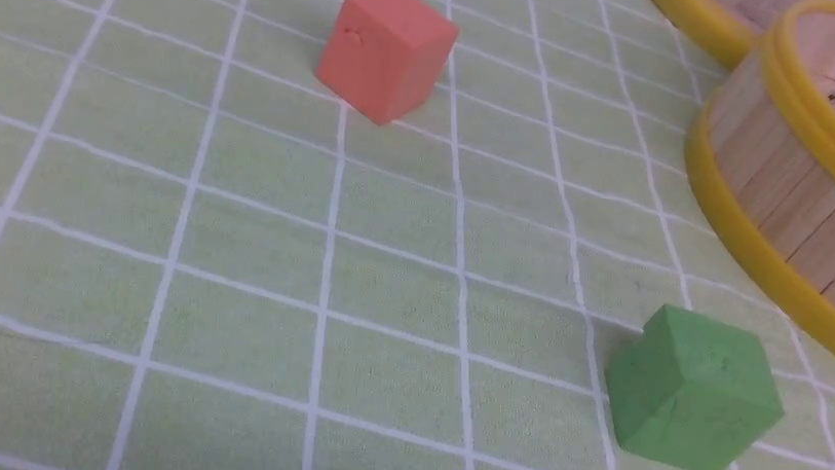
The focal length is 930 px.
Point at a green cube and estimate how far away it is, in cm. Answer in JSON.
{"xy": [690, 382], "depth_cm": 27.0}
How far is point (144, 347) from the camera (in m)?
0.25
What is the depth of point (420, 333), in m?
0.29
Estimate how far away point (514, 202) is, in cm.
36.3
